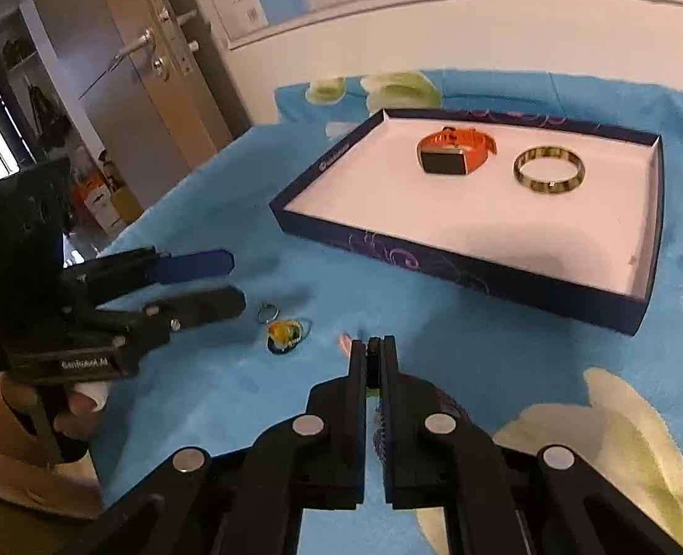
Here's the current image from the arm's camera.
estimated depth of point (x=223, y=57)	0.657 meters
estimated depth of point (x=641, y=100)	0.252 meters
estimated depth of point (x=507, y=380)	0.181 meters
